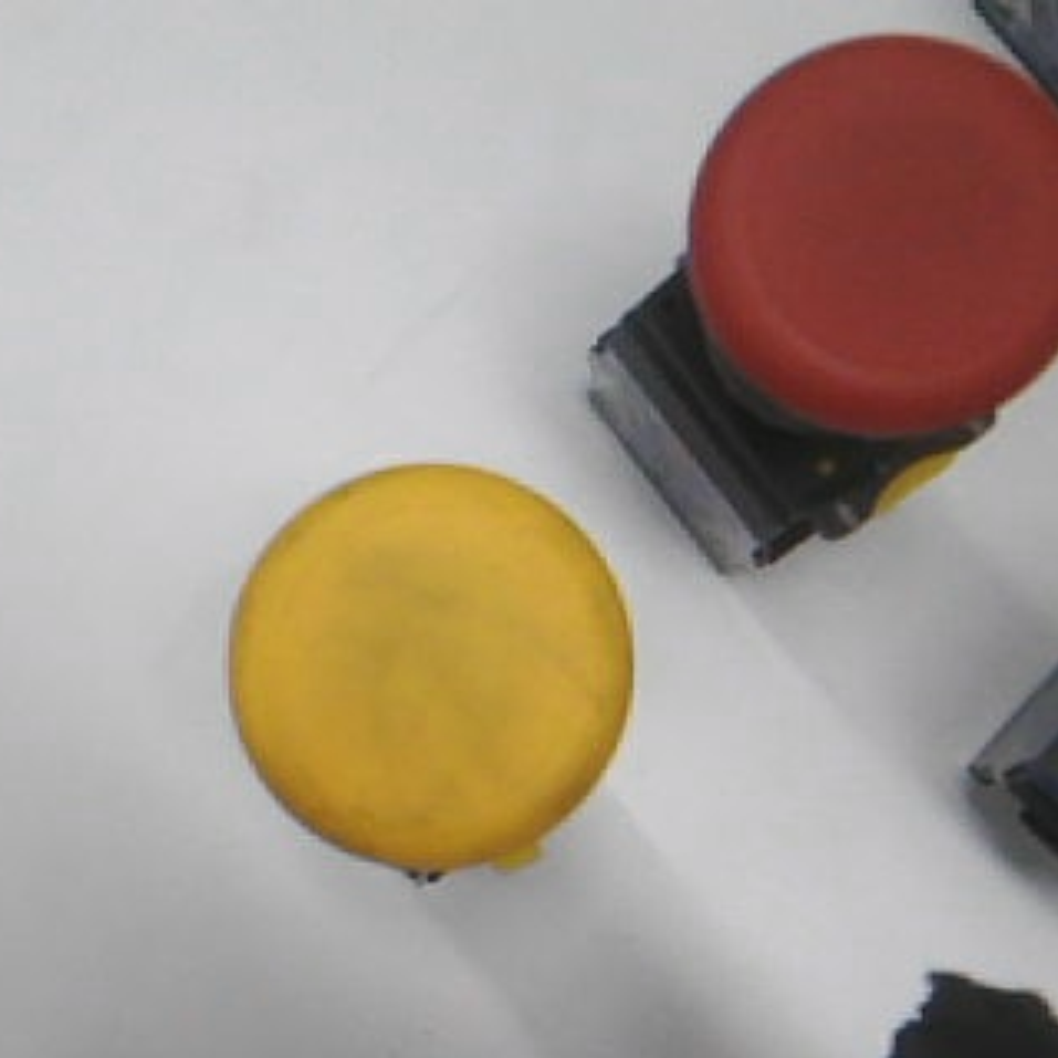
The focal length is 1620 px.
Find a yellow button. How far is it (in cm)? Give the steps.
Position in the image: (429, 655)
Opposite edges: (240, 602), (621, 729)
Size in the image = √((621 - 240)² + (729 - 602)²) = 402 px
Real size ≈ 3.7 cm
Distance = focal length · real size / size in the image = 1620 · 3.7 / 402 = 14.9 cm
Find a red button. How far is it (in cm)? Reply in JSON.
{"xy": [893, 207], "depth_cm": 15.3}
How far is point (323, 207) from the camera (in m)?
0.231
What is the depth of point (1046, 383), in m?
0.228
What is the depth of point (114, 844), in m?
0.223
